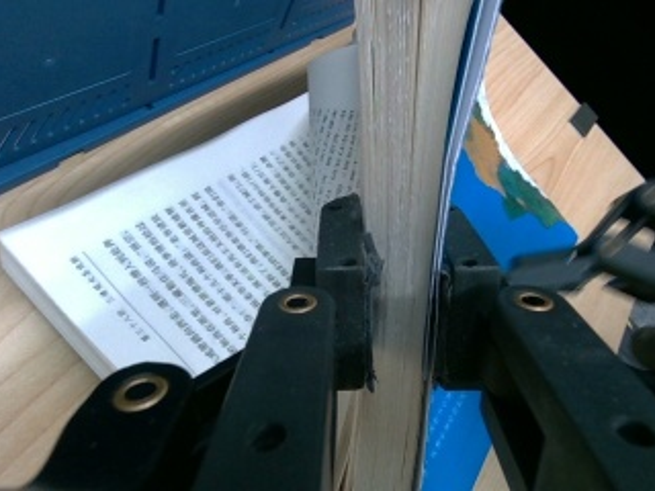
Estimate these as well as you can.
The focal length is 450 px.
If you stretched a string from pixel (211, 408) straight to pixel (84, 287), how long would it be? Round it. roughly 12 cm
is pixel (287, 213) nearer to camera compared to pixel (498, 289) no
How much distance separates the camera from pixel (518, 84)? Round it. roughly 36 cm
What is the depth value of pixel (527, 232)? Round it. roughly 26 cm
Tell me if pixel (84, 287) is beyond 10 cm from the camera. yes
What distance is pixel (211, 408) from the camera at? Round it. roughly 7 cm
